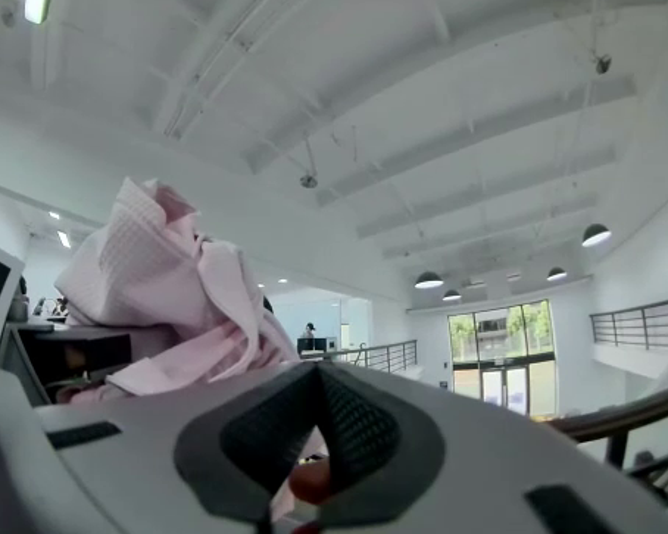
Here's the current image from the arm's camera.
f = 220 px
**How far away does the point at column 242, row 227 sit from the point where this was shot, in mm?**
Close to 2807 millimetres.

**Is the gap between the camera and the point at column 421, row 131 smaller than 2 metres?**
No

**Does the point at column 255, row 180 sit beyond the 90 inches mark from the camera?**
Yes

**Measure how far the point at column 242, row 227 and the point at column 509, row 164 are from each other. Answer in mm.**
Close to 4344 millimetres.

